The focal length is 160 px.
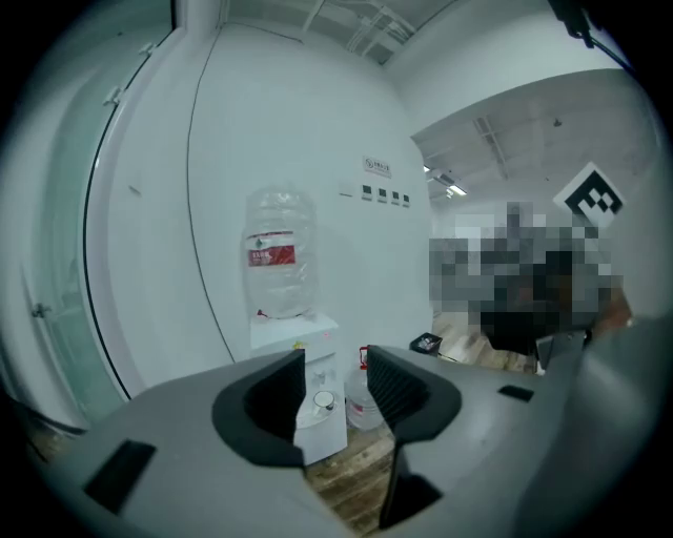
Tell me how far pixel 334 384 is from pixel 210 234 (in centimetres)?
77.7

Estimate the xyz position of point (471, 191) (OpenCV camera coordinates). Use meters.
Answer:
(4.414, -2.537, 3.970)

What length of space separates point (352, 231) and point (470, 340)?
1.81m

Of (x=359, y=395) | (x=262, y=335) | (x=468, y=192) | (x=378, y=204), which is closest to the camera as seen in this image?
(x=262, y=335)

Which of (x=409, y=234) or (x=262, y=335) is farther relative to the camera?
(x=409, y=234)

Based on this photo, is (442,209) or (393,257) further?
(442,209)

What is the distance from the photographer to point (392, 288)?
1.05 m

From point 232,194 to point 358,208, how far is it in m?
0.64

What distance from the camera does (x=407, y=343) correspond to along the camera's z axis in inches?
47.20

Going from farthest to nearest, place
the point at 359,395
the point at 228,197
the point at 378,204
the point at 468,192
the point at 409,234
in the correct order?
the point at 468,192, the point at 409,234, the point at 378,204, the point at 359,395, the point at 228,197

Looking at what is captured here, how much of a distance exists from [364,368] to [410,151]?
5.475 feet

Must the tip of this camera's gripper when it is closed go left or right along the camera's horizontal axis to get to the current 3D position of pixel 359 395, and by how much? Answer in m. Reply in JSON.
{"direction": "right", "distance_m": 0.117}

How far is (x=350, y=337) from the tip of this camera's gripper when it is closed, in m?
0.87

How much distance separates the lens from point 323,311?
2.627 ft

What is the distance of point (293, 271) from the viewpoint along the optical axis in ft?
1.58

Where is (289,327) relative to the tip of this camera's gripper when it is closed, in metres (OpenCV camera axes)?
(-0.167, 0.144, 0.395)

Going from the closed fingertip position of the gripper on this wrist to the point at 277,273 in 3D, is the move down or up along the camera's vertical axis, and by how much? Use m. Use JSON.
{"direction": "up", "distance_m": 0.039}

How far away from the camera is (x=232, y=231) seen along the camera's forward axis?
0.57 meters

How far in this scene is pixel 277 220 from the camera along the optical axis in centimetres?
45.2

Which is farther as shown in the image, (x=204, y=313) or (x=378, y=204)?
(x=378, y=204)

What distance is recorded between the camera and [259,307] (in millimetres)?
508

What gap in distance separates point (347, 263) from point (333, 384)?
58.7cm

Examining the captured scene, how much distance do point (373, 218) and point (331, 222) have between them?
300mm

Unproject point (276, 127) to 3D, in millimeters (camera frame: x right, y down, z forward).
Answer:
(-301, -703, 604)

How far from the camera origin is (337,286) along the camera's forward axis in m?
0.84

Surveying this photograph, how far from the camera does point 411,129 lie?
112.1cm

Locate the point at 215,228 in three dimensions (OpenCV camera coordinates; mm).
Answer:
(-484, -161, 532)
